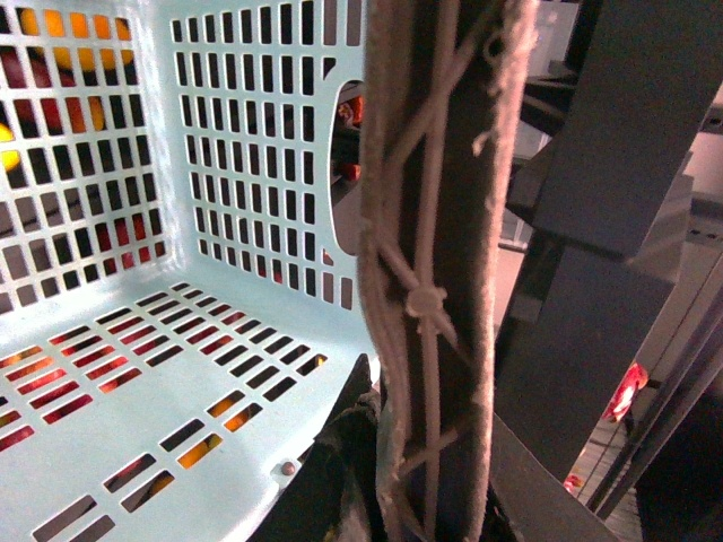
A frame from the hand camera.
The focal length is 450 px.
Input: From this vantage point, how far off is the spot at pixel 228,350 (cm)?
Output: It's about 30.0 cm away.
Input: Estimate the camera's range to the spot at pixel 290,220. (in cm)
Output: Around 31.0 cm.
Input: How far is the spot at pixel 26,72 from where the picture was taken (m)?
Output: Somewhere near 0.254 m.
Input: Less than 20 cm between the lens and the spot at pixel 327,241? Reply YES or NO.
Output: NO.
